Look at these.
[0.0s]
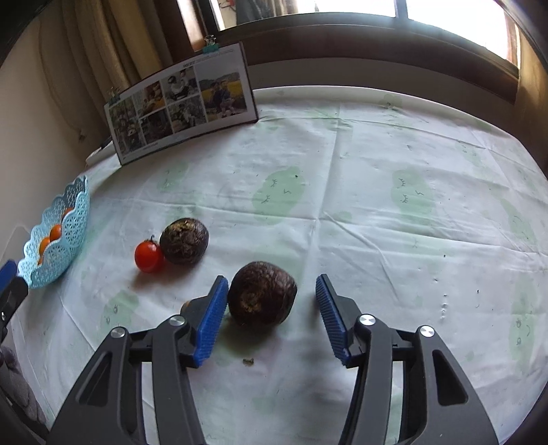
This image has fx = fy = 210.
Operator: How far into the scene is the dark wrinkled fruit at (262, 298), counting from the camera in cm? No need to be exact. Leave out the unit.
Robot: 10
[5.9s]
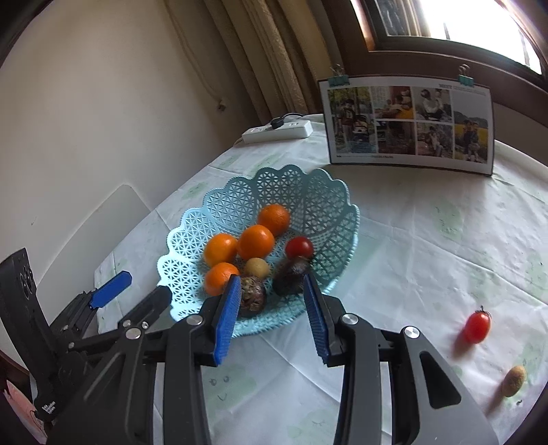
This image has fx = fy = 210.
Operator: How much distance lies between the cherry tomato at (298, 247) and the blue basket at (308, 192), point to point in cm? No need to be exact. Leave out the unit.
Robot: 8
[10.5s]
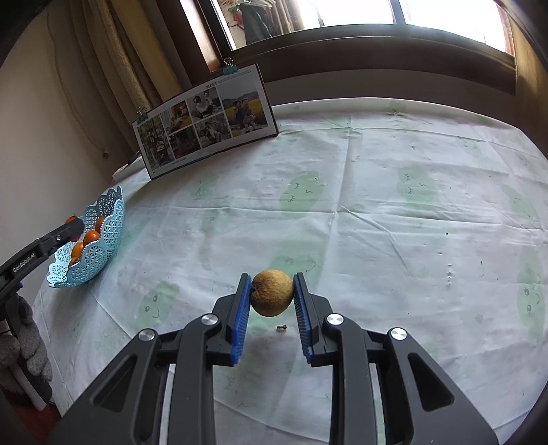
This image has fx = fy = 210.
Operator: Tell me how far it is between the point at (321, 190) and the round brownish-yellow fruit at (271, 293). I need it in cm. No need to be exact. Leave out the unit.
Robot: 14
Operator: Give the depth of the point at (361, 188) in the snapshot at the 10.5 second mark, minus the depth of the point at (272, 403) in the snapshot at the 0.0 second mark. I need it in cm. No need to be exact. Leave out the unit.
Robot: 11
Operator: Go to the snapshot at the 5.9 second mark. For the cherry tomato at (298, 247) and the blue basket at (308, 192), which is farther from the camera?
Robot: blue basket
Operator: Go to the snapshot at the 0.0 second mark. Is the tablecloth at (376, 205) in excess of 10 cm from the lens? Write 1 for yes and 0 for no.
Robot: 1
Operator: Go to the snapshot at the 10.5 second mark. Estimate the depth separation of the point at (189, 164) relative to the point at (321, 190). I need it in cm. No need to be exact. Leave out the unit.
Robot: 17
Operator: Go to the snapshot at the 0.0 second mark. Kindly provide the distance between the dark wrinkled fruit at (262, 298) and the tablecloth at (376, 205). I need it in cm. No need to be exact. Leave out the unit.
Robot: 12
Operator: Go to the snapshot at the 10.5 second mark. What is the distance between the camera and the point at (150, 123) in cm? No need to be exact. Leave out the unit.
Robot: 34
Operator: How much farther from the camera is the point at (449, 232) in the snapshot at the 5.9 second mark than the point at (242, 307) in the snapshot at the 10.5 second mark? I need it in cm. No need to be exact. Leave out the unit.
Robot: 8
